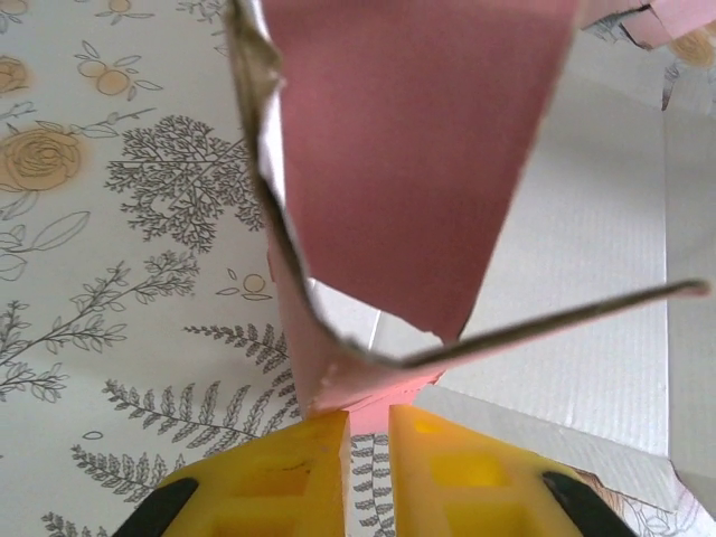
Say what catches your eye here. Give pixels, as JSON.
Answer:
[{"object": "paper box", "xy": [414, 145]}]

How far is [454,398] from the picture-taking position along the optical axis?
0.529 feet

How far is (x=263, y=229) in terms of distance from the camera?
167mm

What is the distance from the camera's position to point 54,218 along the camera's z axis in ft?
0.495

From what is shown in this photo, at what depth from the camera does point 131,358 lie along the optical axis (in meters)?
0.141

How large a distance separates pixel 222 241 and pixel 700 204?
243 mm

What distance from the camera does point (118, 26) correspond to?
0.185m

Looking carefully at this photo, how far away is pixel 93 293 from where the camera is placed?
14.5 centimetres

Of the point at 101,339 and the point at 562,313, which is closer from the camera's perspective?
the point at 101,339

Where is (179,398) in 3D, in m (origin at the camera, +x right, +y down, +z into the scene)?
(-0.059, 0.042, 0.140)

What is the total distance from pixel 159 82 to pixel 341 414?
0.534ft

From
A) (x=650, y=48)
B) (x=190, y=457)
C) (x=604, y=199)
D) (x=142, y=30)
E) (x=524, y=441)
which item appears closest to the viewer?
(x=190, y=457)

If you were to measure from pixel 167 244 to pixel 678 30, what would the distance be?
334mm

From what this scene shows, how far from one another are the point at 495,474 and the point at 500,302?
0.119m

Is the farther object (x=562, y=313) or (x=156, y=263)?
(x=562, y=313)

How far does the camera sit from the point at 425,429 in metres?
0.080

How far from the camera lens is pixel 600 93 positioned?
0.795 feet

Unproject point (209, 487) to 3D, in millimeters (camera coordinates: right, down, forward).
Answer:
(-22, 31, 62)
